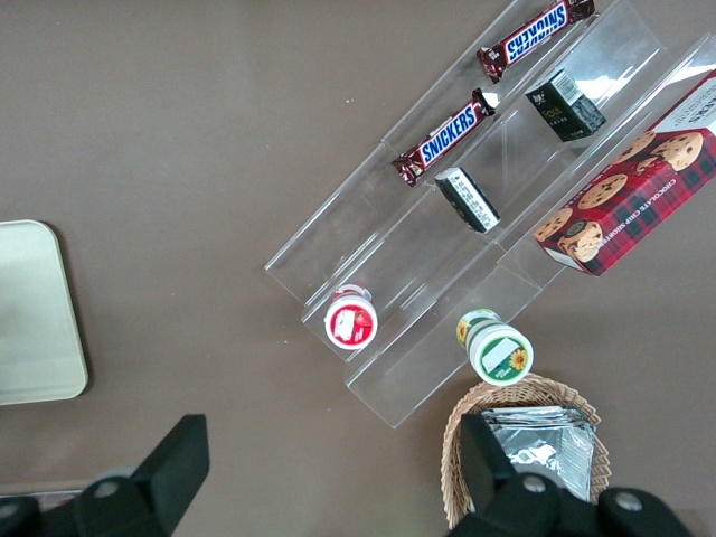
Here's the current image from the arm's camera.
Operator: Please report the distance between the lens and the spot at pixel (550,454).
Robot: 57.2 centimetres
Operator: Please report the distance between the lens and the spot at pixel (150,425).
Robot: 64.6 centimetres
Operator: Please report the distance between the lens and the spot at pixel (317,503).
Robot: 66.6 centimetres
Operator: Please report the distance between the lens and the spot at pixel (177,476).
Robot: 11.9 centimetres
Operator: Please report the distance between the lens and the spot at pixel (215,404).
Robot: 64.0 centimetres
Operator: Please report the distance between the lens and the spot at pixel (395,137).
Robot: 57.8 centimetres
